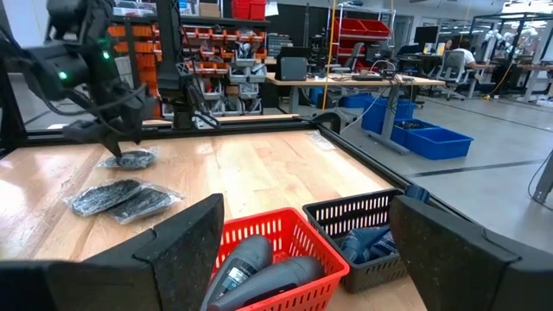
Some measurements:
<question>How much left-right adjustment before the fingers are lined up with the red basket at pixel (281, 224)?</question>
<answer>left 0.3 in</answer>
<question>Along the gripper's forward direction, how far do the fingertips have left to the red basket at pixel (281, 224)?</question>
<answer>about 7.1 in</answer>
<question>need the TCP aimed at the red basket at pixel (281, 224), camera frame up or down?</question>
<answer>down</answer>
